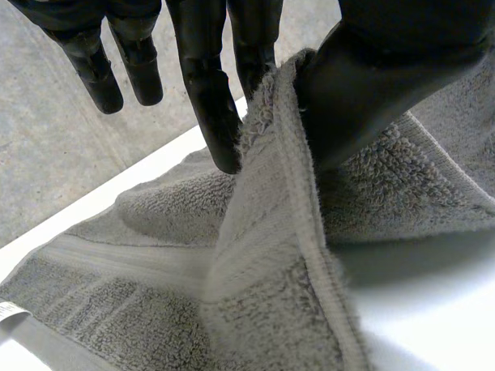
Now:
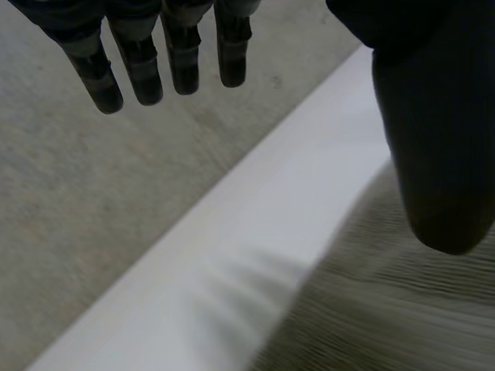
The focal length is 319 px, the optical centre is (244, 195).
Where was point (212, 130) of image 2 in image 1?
[114, 128]
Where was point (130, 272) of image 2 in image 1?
[3, 249]
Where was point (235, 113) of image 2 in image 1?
[140, 117]
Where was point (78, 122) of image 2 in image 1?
out of view
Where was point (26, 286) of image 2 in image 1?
out of view
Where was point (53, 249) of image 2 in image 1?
out of view
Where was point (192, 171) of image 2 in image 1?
[87, 163]
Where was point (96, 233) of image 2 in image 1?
out of view
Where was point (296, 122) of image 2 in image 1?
[193, 135]
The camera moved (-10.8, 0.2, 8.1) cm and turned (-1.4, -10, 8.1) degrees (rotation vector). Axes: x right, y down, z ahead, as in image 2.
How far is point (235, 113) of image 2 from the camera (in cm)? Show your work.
In image 1: (140, 117)
Lens distortion: small
Corrected for the turn = (140, 117) rotated by (1.4, 10, -8.1) degrees = (188, 123)
Disparity in x = 188 − 235 = -47 px
Pixels from centre = 188 − 244 = -56 px
Depth = (focal length × move right − pixels from centre × move ahead) / disparity = (319 × (-10.8) − (-56) × 8.1) / (-47) = (-3445.2 − (-453.6)) / (-47) = -2991.6 / (-47) = 63.7 cm
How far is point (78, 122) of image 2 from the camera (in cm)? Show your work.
In image 1: out of view, so can't triangulate
Estimated depth ≈ 49.4 cm
